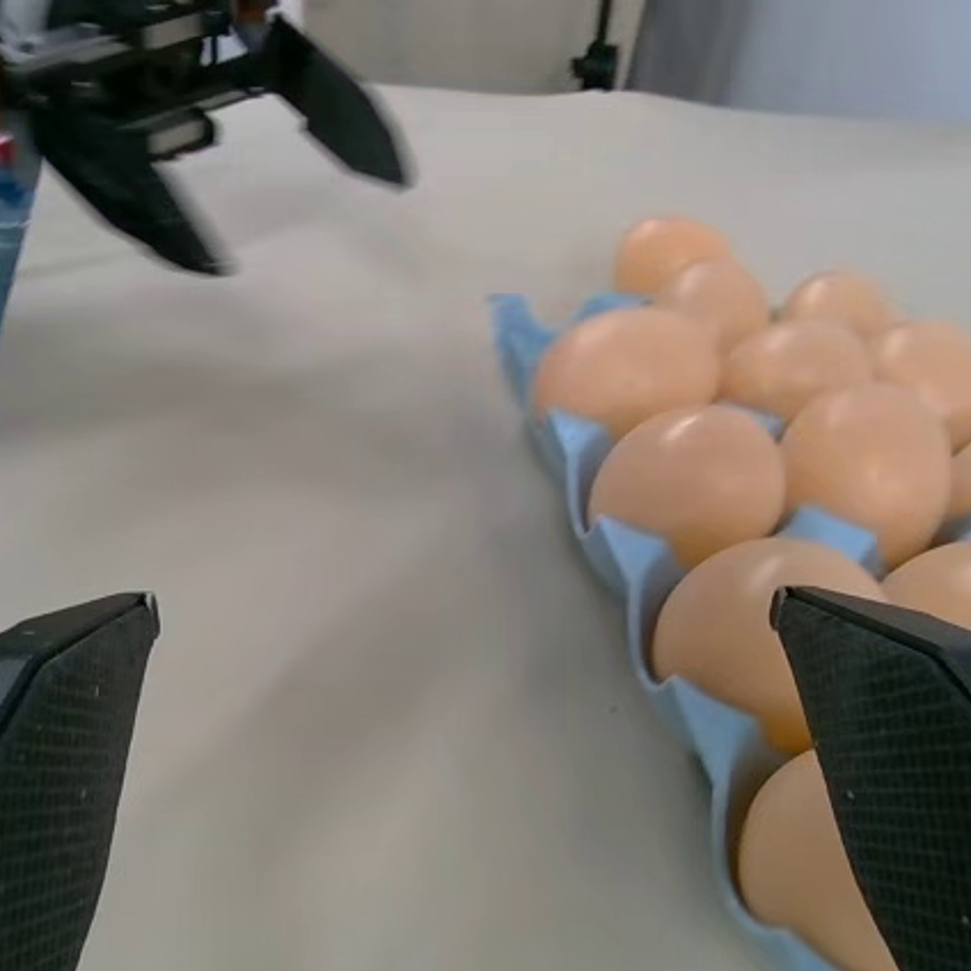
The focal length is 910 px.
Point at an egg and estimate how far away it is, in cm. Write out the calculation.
Location: (866, 452)
Edge pixels: (795, 419), (945, 507)
Span in pixels = √((945 − 795)² + (507 − 419)²) = 174 px
Physical span ≈ 4.2 cm
Depth = focal length × physical span ÷ span in pixels = 910 × 4.2 ÷ 174 = 22.0 cm
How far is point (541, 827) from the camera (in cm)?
17.9
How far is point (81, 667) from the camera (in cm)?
8.1
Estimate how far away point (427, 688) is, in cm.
20.6
